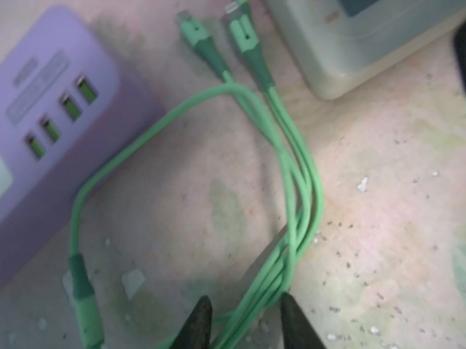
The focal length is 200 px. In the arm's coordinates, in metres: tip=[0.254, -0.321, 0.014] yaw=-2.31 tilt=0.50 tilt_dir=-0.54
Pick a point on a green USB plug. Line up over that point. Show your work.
Green USB plug: pixel (194, 32)
Where the gripper would land: (246, 297)
Offset right in the picture ~ -0.026 m
Offset up in the picture ~ 0.125 m
Picture right, in the arm's axes = (cos(yaw), sin(yaw)) = (cos(-2.31), sin(-2.31)) = (-0.674, -0.739)
Picture up, in the arm's axes = (-sin(yaw), cos(yaw)) = (0.739, -0.674)
Move = offset right * picture right + offset up * picture up = -0.026 * (-0.674, -0.739) + 0.125 * (0.739, -0.674) = (0.110, -0.065) m
Goal = tip + move = (0.254, -0.321) + (0.110, -0.065) = (0.364, -0.386) m
Distance to move = sqrt(0.110**2 + (-0.065)**2) = 0.128 m
Lined up already (within 0.02 m)? 0.128 >= 0.02, so no
